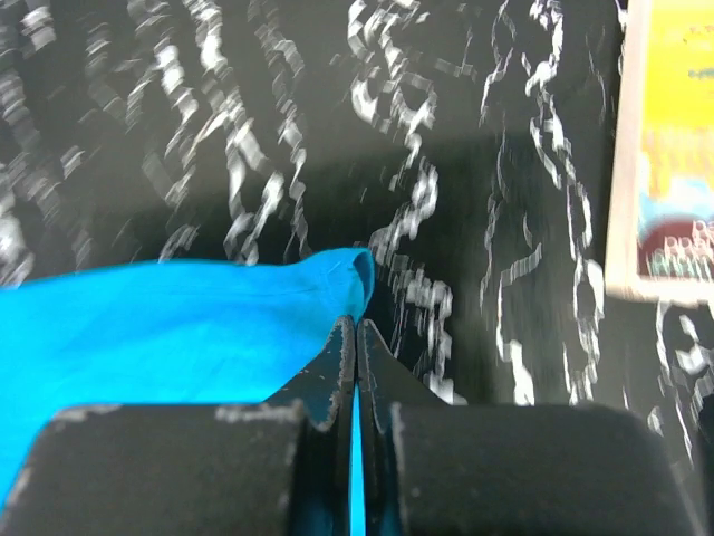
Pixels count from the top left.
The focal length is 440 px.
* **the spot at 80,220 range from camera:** 0.33 meters
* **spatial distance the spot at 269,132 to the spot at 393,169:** 0.09 meters
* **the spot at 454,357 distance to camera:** 0.30 meters
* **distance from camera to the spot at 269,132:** 0.31 meters
